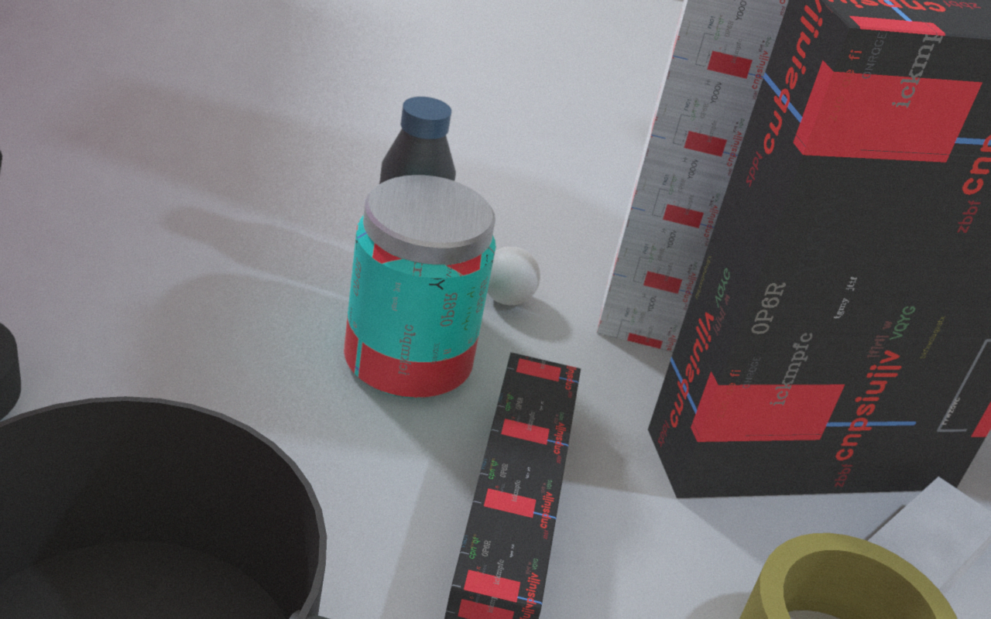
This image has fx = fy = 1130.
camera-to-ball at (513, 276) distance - 75cm
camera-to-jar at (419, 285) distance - 62cm
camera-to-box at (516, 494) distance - 58cm
